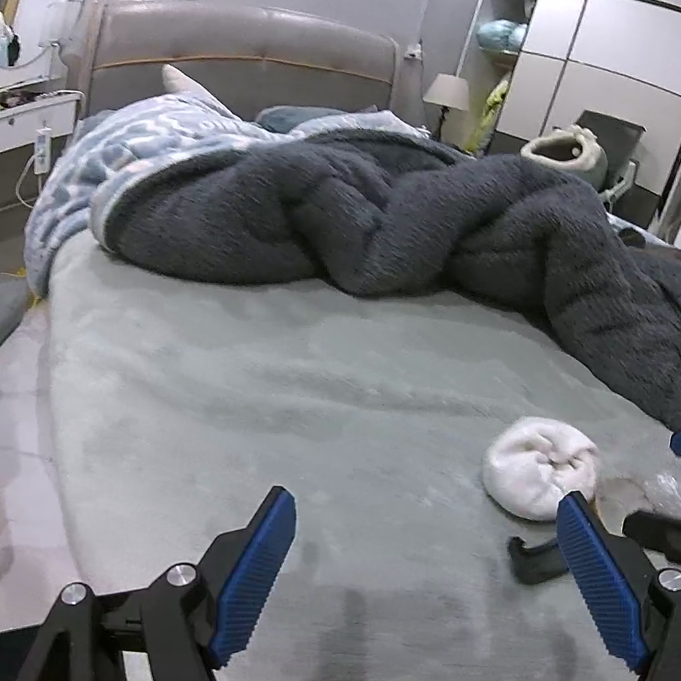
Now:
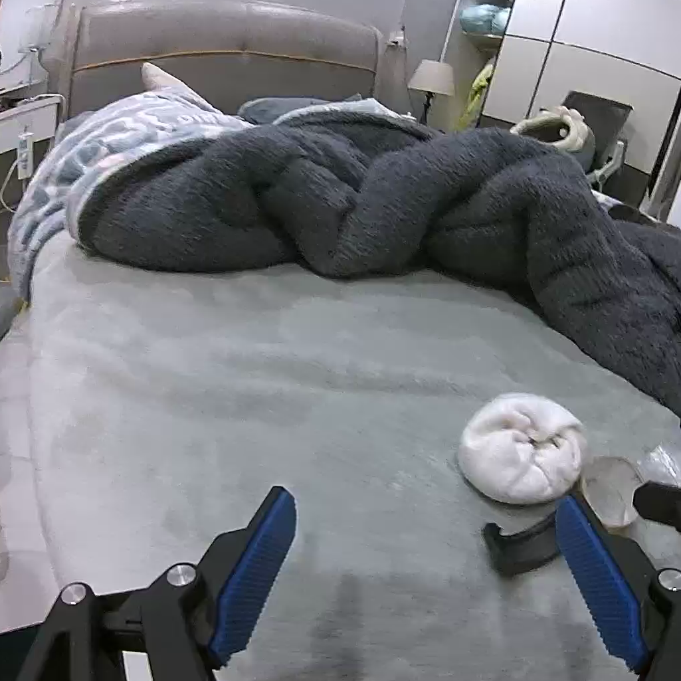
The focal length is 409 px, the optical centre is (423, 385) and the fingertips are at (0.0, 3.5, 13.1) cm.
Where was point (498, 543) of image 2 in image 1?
[521, 555]
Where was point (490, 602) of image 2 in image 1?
[512, 609]
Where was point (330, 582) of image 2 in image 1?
[366, 589]
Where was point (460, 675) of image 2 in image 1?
out of view
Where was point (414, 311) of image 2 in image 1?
[437, 333]
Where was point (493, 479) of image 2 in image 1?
[516, 497]
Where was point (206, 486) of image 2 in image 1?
[246, 496]
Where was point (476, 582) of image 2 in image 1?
[499, 591]
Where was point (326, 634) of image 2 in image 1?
[350, 639]
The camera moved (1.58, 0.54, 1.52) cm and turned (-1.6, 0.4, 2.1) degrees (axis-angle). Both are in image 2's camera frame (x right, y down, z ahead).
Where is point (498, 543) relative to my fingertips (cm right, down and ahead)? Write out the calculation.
Match in image 1: (521, 555)
Lens distortion: too large to triangulate
Estimated depth ≈ 16.4 cm
Right of the camera ≈ 3.2 cm
Down from the camera ≈ 6.7 cm
From the fingertips = (right, down, depth) - fingertips = (3.2, 6.7, 16.4) - (0.0, 3.5, 13.1) = (3.2, 3.2, 3.3) cm
Is that point where the fingertips would close? no
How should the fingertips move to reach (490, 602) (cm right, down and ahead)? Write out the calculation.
Match in image 1: (512, 609)
Lens distortion: too large to triangulate
Estimated depth ≈ 15.5 cm
Right of the camera ≈ 2.9 cm
Down from the camera ≈ 9.2 cm
From the fingertips = (right, down, depth) - fingertips = (2.9, 9.2, 15.5) - (0.0, 3.5, 13.1) = (2.9, 5.7, 2.4) cm
Is that point where the fingertips would close? no
